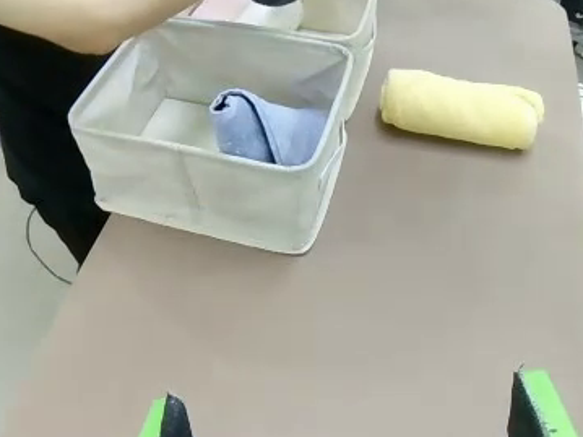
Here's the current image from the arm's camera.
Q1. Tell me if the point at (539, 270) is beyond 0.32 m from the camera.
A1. Yes

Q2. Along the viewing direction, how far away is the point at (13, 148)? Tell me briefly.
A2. 0.810 m, roughly.

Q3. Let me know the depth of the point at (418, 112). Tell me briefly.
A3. 0.751 m from the camera.

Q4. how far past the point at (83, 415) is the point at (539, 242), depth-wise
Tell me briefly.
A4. I'd say 0.144 m.

